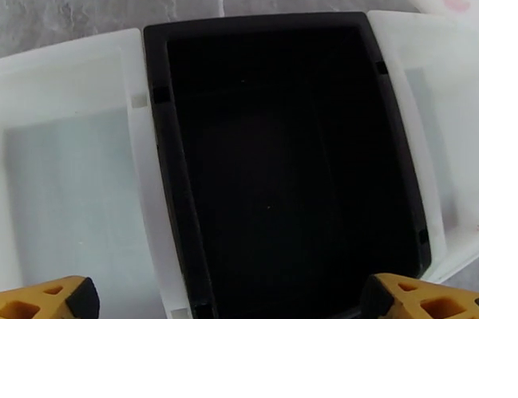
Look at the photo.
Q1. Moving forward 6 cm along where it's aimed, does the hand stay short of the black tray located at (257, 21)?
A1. yes

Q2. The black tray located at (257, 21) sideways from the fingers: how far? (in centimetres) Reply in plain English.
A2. It's 1 cm right.

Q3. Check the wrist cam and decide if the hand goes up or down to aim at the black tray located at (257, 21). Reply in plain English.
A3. It's up.

